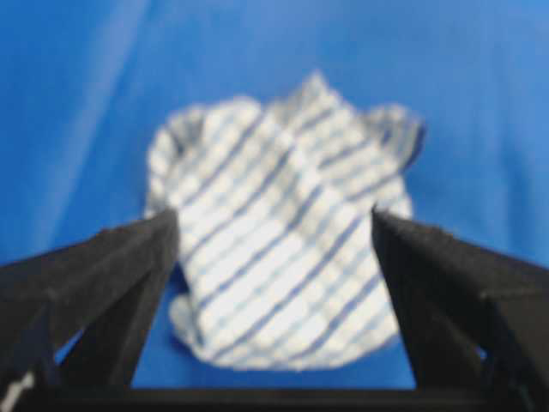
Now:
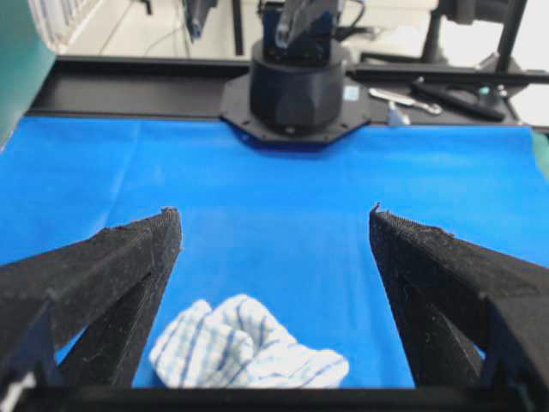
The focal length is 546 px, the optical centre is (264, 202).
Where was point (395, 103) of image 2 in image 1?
out of view
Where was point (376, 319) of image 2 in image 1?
[509, 140]
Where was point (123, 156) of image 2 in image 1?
out of view
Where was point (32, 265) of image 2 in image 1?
on the gripper
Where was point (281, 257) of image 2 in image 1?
[392, 40]
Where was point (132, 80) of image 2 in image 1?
out of view
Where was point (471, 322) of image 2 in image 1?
on the gripper
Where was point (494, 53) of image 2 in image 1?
out of view
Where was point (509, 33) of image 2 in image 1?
out of view
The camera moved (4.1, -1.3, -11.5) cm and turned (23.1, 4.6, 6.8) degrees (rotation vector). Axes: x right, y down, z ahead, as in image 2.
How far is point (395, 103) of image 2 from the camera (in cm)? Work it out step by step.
Same point in image 1: out of view, so can't triangulate
Estimated depth ≈ 81.1 cm
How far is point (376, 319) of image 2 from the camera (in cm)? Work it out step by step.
Same point in image 1: (509, 140)
Lens distortion: small
Corrected for the turn = (509, 140) rotated by (-23.1, -4.6, -6.8) degrees = (468, 336)
Shift in x = 468 - 376 = 92 px
Pixels from centre = 468 - 264 = 204 px
Depth = (focal length * move right - pixels from centre * move ahead) / shift = (546 * 4.1 - 204 * (-11.5)) / 92 = (2238.6 - (-2346)) / 92 = 4584.6 / 92 = 49.8 cm
